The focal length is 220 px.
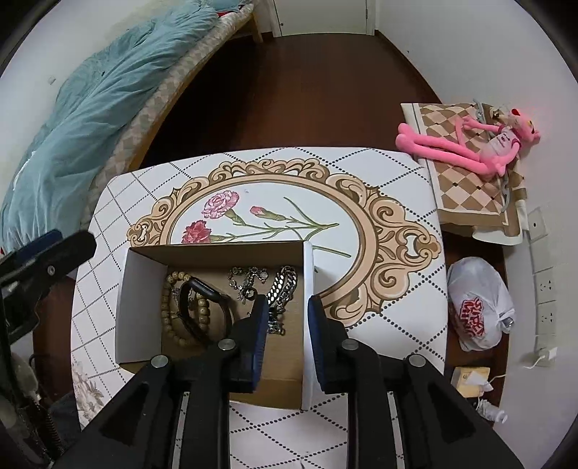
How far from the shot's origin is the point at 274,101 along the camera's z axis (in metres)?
0.981

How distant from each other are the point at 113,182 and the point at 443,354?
0.578m

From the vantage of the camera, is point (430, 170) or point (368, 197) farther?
point (430, 170)

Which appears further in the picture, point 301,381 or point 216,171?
point 216,171

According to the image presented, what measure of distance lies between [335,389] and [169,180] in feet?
1.095

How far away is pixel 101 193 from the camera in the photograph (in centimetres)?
32.7

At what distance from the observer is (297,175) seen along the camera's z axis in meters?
0.257

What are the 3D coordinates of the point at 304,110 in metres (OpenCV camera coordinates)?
(0.082, -0.649, 0.926)

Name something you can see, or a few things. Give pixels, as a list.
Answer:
- cardboard box (303,324)
- pink plush toy (484,144)
- wooden bead bracelet (169,307)
- black band (206,290)
- silver chain bracelet (284,284)

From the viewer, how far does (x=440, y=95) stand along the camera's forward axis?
28.72 inches

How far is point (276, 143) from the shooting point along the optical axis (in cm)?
87.5

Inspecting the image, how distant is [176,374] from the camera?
64 millimetres

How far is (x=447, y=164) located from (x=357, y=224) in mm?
495

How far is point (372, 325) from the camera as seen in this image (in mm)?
191

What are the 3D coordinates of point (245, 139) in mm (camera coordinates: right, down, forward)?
(-191, -478, 912)

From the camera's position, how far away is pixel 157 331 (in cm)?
20.9

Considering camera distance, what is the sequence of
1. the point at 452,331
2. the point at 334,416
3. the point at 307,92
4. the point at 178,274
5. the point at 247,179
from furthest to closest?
the point at 307,92 → the point at 452,331 → the point at 247,179 → the point at 178,274 → the point at 334,416

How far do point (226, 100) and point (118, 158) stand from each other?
926mm
